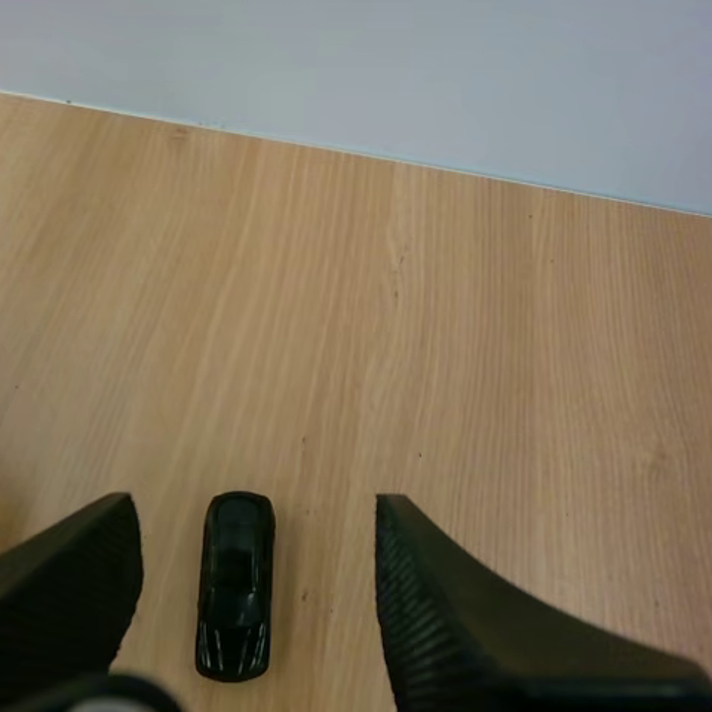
In reality, the car is 27 millimeters wide.
The estimated length of the car is 68 millimeters.
